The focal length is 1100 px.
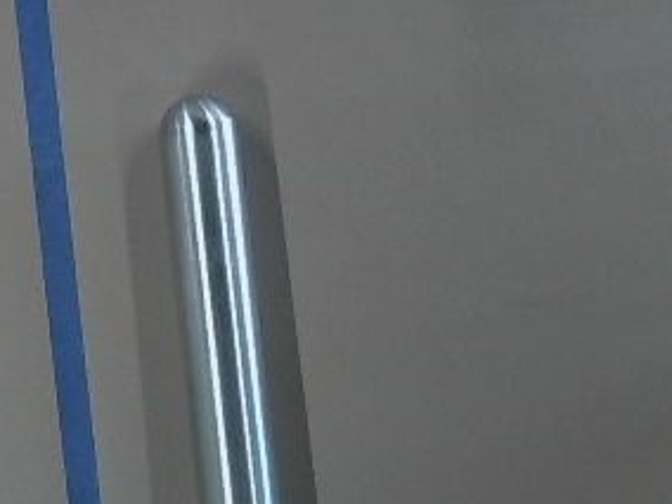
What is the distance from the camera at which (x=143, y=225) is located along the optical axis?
1.094ft

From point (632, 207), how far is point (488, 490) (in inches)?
3.95

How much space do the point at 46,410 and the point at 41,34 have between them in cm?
11.5

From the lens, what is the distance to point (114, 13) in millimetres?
327

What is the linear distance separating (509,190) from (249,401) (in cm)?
10.5

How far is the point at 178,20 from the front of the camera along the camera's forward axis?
33.1 cm

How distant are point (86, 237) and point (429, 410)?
0.393 ft

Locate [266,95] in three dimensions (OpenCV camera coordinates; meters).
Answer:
(-0.021, -0.048, 0.338)

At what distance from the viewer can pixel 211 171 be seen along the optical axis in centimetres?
32.4

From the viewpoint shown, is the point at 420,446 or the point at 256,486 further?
the point at 420,446

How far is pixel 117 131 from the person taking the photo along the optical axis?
33.0 centimetres

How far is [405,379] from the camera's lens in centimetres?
35.2

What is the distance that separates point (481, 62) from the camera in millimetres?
349

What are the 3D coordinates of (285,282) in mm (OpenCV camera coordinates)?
(-16, 10, 343)

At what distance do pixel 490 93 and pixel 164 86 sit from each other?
102mm

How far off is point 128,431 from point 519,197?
14.2 cm

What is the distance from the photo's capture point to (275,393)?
345 mm

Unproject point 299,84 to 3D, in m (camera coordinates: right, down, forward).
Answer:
(-0.011, -0.052, 0.339)

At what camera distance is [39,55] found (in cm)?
32.4

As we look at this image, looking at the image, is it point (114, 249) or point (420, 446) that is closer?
point (114, 249)
